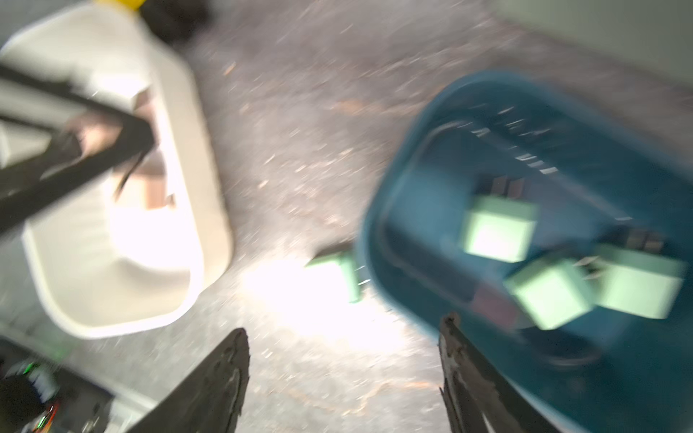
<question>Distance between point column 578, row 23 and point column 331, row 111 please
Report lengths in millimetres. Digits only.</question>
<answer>213</answer>
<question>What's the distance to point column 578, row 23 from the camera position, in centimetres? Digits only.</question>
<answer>19.7</answer>
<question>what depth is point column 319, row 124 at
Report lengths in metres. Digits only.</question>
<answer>0.237</answer>
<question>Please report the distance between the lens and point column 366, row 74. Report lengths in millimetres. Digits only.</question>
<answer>227</answer>
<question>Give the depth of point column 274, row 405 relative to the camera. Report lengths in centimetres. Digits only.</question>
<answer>26.7</answer>
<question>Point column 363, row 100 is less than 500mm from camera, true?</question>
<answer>yes</answer>
